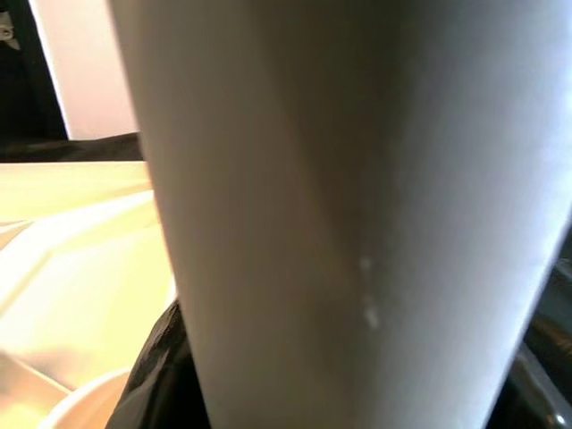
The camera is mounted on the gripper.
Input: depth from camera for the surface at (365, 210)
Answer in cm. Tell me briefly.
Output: Looking through the camera, the surface at (365, 210) is about 4.6 centimetres away.
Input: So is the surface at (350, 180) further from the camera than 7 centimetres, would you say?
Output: no
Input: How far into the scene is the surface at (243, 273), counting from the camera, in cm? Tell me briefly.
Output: The depth of the surface at (243, 273) is 5.4 centimetres.
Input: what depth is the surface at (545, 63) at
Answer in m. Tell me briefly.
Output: The distance from the camera to the surface at (545, 63) is 0.042 metres.
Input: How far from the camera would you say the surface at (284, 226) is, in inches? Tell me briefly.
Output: In camera coordinates, the surface at (284, 226) has a depth of 1.9 inches.
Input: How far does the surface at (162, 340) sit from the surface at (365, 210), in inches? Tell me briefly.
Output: The estimated distance from the surface at (162, 340) to the surface at (365, 210) is 1.8 inches.
